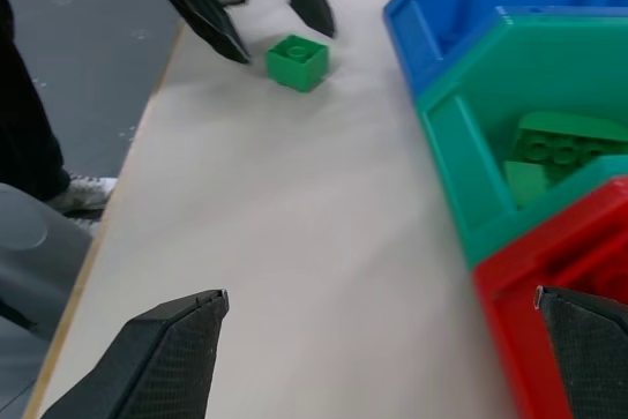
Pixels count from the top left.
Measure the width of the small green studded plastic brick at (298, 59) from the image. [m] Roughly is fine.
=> 0.04 m
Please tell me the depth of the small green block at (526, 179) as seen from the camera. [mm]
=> 213 mm
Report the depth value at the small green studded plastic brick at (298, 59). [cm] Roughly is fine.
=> 30 cm
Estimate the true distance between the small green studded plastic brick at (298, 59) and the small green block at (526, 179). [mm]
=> 179 mm
